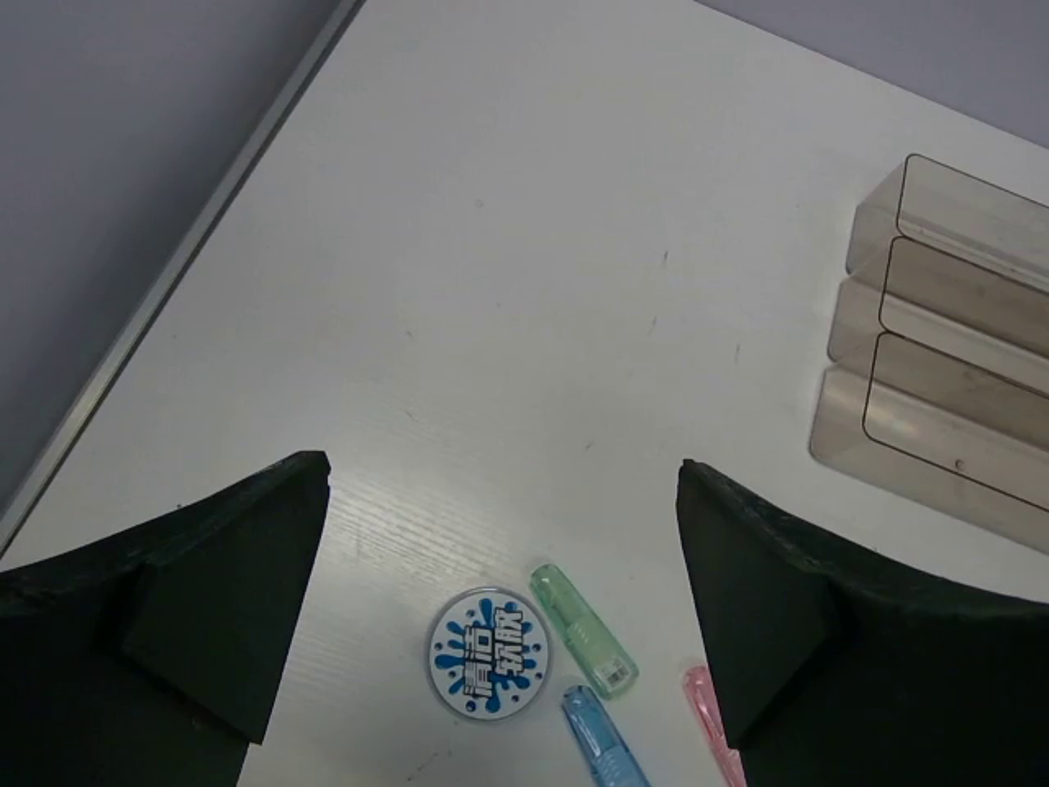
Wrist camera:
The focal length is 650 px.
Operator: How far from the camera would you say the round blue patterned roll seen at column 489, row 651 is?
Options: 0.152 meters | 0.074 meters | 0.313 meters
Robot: 0.313 meters
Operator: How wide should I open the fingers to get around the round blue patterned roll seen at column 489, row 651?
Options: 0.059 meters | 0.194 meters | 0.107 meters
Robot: 0.059 meters
